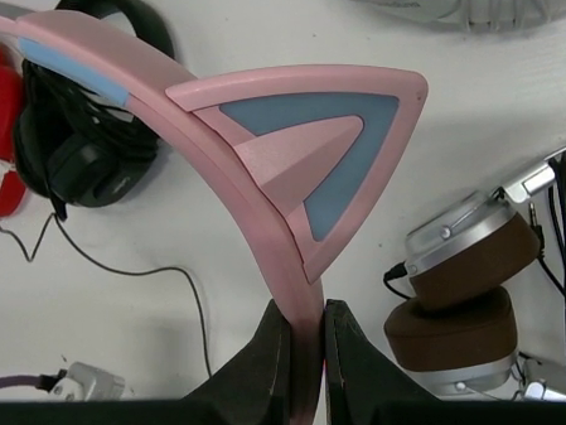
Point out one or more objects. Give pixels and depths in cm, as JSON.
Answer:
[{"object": "pink headband", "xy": [160, 66], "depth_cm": 11.0}]

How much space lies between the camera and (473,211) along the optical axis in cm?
25.5

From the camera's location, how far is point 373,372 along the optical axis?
0.09 meters

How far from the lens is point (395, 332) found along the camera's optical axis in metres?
0.28

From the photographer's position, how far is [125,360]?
0.51m

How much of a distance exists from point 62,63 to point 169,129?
0.95 inches

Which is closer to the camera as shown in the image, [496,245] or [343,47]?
[496,245]

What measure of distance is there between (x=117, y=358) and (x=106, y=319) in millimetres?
42

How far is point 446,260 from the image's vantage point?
0.26 m

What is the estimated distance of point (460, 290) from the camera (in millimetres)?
254

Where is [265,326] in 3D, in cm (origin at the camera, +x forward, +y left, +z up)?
(11.6, 0.4, -2.7)

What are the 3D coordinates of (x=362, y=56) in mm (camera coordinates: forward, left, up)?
(344, -55, 108)

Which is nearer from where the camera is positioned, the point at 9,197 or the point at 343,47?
the point at 343,47

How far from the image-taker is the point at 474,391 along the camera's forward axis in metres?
0.26

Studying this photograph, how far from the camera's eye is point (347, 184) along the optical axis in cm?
11.1

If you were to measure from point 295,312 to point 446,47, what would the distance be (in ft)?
0.83

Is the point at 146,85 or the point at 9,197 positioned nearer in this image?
the point at 146,85

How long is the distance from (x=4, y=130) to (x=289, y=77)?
0.47 metres
